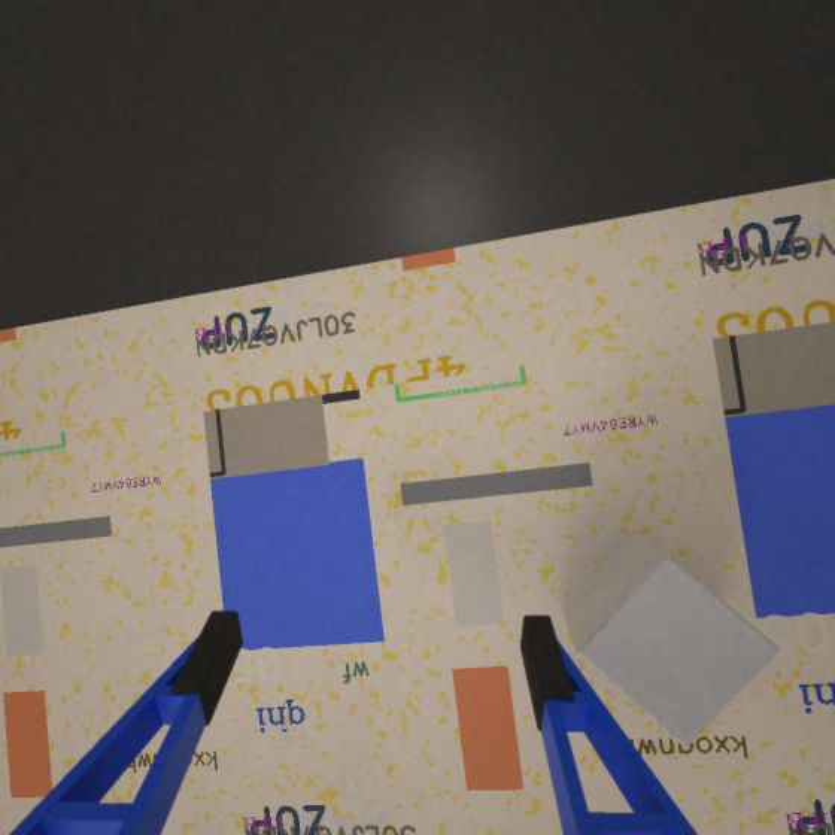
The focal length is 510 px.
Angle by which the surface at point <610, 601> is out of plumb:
1°
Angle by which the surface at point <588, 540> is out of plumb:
90°
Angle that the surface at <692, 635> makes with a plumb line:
90°
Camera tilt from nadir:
9°
